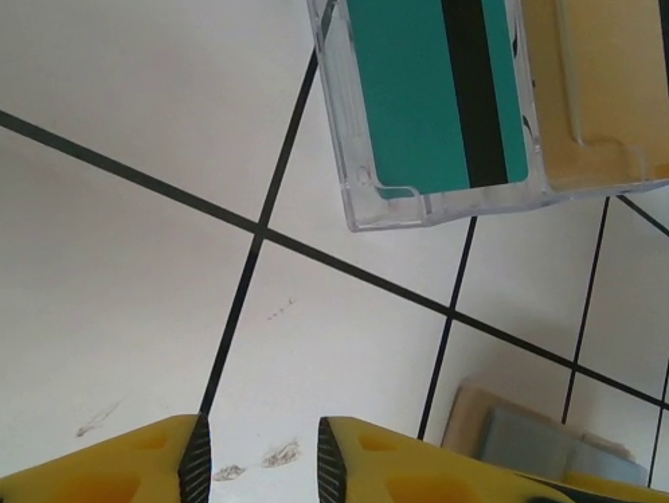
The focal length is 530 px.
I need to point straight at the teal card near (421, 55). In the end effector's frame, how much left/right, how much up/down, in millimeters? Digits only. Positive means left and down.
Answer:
[-49, -52]
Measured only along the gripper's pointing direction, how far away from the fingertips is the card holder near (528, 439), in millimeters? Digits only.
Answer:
109
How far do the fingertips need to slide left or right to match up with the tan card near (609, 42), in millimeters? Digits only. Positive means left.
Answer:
-101
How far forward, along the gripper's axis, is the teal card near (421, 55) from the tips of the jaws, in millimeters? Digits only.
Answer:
107
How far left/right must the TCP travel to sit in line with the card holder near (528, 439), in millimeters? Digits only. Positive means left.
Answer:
-122
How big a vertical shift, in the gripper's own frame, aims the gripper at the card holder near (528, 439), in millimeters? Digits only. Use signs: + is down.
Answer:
+114
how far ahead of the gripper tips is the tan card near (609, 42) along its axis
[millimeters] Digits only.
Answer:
96
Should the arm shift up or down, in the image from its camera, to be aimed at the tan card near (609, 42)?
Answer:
up
